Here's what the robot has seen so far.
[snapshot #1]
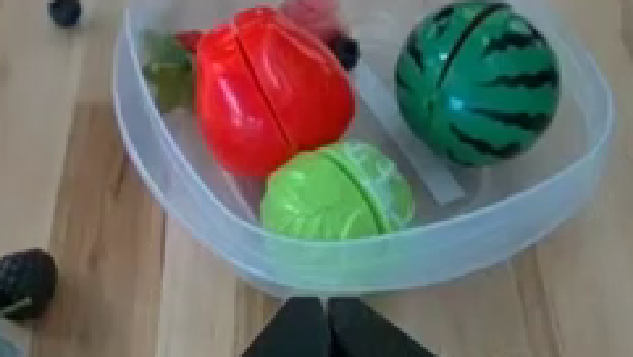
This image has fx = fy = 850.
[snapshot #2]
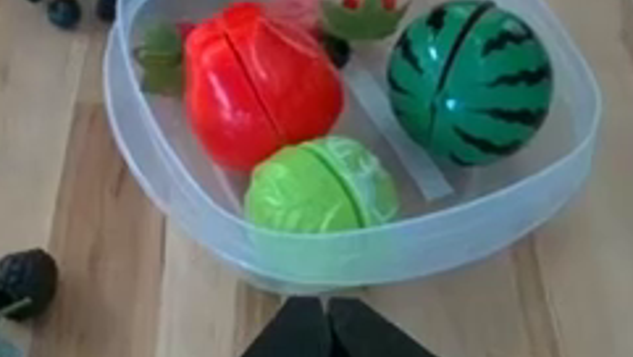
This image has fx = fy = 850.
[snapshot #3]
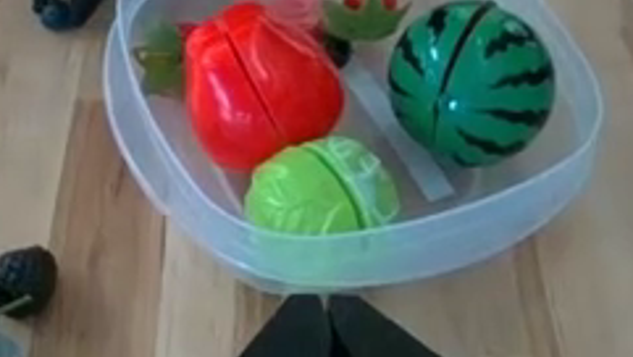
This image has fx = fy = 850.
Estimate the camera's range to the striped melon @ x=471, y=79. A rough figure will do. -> 30 cm
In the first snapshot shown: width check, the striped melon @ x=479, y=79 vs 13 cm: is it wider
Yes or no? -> no
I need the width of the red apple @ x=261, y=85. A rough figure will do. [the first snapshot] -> 5 cm
